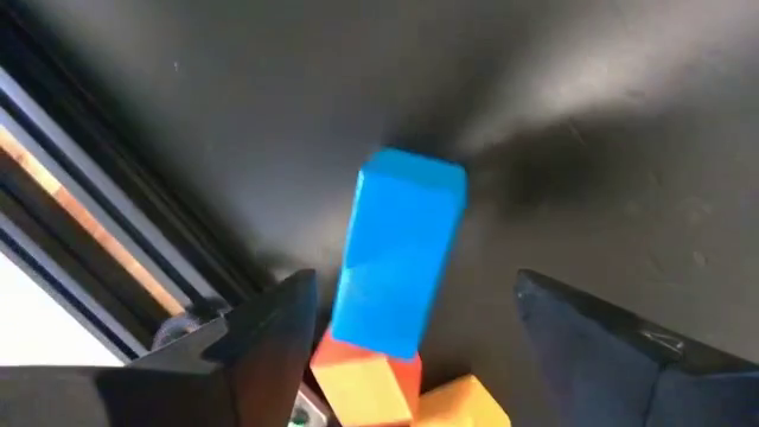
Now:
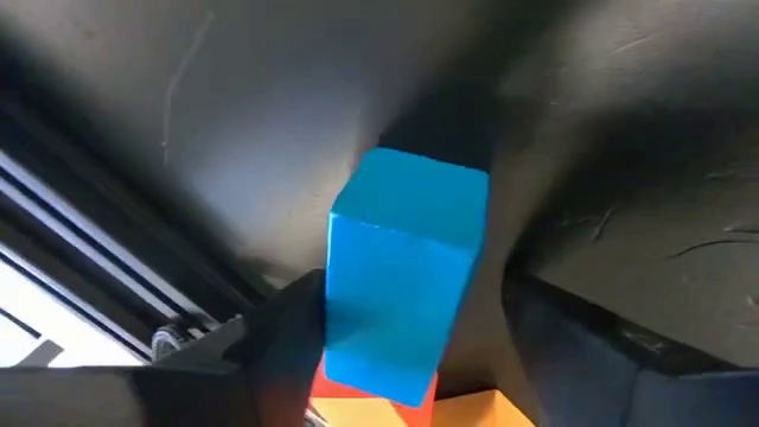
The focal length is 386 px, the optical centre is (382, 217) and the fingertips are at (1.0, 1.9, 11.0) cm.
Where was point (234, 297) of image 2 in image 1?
[240, 288]
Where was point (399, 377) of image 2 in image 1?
[393, 333]
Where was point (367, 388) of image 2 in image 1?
[366, 344]
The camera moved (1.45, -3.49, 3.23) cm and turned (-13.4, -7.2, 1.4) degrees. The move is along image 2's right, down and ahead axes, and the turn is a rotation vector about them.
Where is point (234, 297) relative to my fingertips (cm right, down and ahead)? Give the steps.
In image 1: (240, 288)
Lens distortion: small
Corrected for the turn = (240, 288) rotated by (13.4, 7.2, -1.4) degrees = (295, 199)
Parallax in y = 199 - 297 = -98 px
Pixels from centre = 199 - 217 = -18 px
Depth = (focal length · move down - pixels from centre · move ahead) / parallax = (386 · (-3.49) - (-18) · 3.23) / (-98) = (-1347.14 - (-58.14)) / (-98) = -1289 / (-98) = 13.2 cm
Right of the camera = (x - centre x) · depth / focal length = (234 - 382) · 13.2 / 386 = -5.1 cm
Down from the camera = (y - centre y) · depth / focal length = (297 - 217) · 13.2 / 386 = 2.7 cm
From the fingertips = (right, down, depth) - fingertips = (-5.1, 2.7, 13.2) - (1.0, 1.9, 11.0) = (-6.1, 0.8, 2.2) cm
If I closed now, would that point be between the fingertips? no
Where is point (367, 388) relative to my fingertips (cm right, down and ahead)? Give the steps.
In image 1: (366, 344)
Lens distortion: small
Corrected for the turn = (366, 344) rotated by (13.4, 7.2, -1.4) degrees = (416, 249)
Parallax in y = 249 - 388 = -139 px
Pixels from centre = 249 - 217 = 32 px
Depth = (focal length · move down - pixels from centre · move ahead) / parallax = (386 · (-3.49) - 32 · 3.23) / (-139) = (-1347.14 - 103.36) / (-139) = -1450.5 / (-139) = 10.4 cm
Right of the camera = (x - centre x) · depth / focal length = (367 - 382) · 10.4 / 386 = -0.4 cm
Down from the camera = (y - centre y) · depth / focal length = (388 - 217) · 10.4 / 386 = 4.6 cm
From the fingertips = (right, down, depth) - fingertips = (-0.4, 4.6, 10.4) - (1.0, 1.9, 11.0) = (-1.4, 2.7, -0.6) cm
If I closed now, would that point be between the fingertips? no
